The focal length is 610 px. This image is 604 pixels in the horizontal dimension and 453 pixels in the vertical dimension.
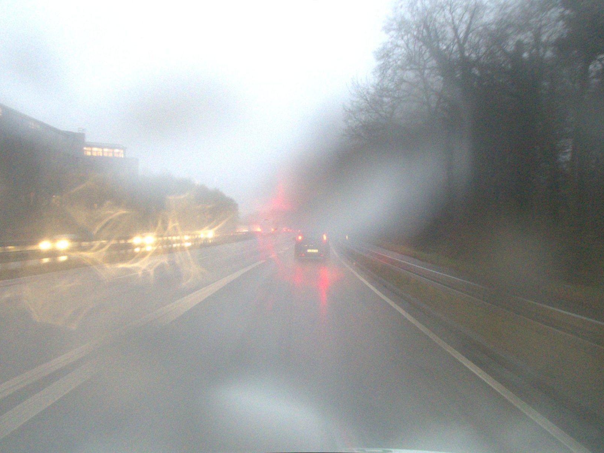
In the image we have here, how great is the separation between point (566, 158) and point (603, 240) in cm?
282

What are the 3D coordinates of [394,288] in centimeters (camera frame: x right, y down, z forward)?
(239, 152, 1566)

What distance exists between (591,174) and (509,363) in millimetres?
12031

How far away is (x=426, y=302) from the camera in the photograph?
40.3 ft

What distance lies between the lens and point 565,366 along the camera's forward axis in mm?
6317

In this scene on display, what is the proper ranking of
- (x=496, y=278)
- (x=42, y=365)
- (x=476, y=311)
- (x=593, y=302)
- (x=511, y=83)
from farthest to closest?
(x=511, y=83) > (x=496, y=278) > (x=593, y=302) > (x=476, y=311) > (x=42, y=365)

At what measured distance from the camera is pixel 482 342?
8.17 metres

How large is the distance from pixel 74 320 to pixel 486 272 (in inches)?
627

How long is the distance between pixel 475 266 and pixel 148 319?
17168 millimetres

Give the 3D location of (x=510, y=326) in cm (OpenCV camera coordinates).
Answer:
(304, 139, 885)

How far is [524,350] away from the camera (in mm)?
7337

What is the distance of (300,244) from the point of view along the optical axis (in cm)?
2724

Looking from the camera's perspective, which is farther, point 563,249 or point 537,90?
point 537,90

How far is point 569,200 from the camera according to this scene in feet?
59.7

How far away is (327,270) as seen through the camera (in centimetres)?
2702

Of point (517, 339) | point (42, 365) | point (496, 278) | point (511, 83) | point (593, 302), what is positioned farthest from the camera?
point (511, 83)

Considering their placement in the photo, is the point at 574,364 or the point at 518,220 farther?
the point at 518,220

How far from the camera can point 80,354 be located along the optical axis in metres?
7.24

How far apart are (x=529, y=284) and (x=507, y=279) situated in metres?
1.82

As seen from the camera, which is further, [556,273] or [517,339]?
[556,273]

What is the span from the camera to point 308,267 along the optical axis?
27.2 meters

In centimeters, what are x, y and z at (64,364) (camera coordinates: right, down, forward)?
(-263, 146, 683)

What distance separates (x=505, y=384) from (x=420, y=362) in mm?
1236
